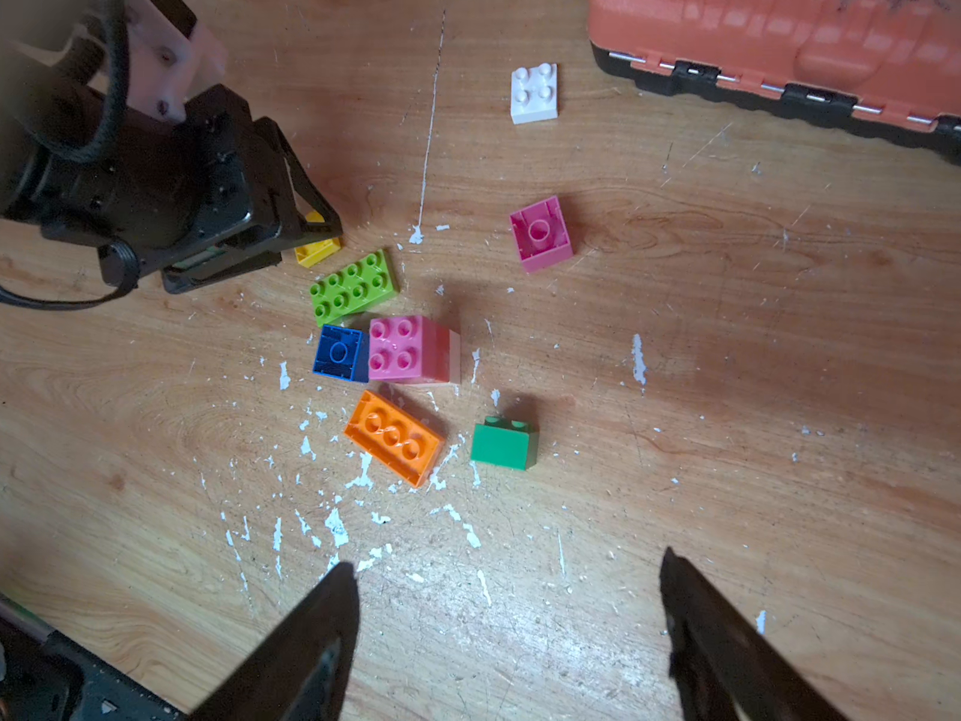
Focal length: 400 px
Relative to my gripper, is the lime brick seen at x=354, y=286 on the left or the right?
Answer:
Left
How far forward of the tool tip is the lime brick seen at x=354, y=286, along the tool axis?
Answer:
Approximately 21.5 centimeters
